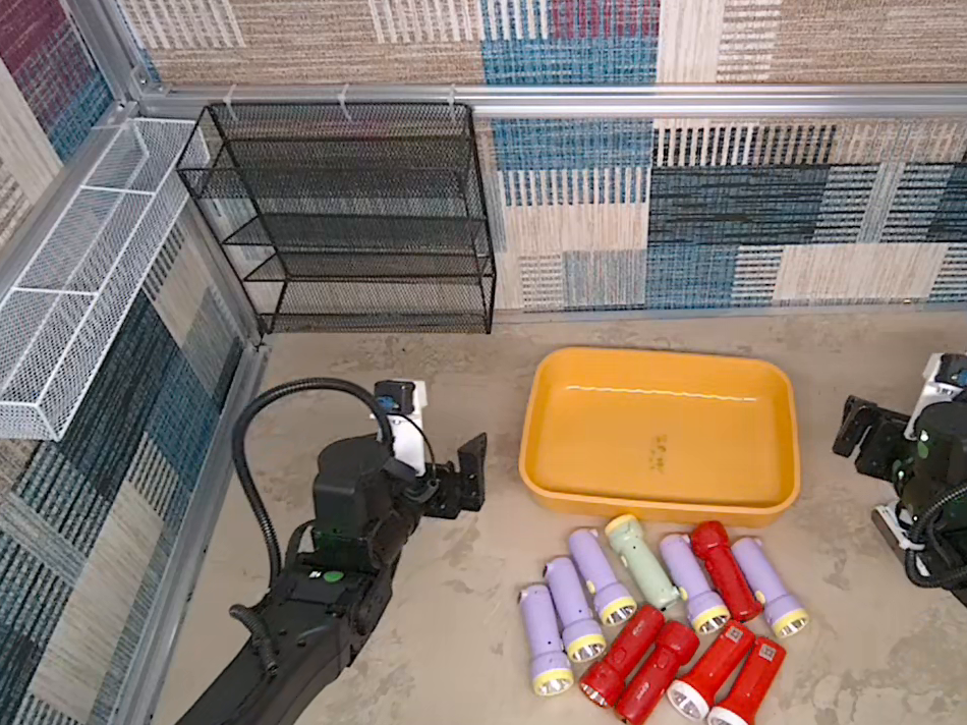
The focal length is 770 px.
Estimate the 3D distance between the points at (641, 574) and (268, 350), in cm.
70.1
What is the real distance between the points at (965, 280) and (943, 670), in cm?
63.5
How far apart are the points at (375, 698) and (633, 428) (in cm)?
46.4
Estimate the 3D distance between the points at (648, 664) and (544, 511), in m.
0.235
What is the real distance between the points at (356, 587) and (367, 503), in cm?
6.8
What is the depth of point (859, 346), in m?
1.195
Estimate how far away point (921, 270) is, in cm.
121.8
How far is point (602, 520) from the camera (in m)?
0.961
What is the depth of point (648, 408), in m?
1.121
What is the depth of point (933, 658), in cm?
88.4
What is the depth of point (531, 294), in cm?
123.2
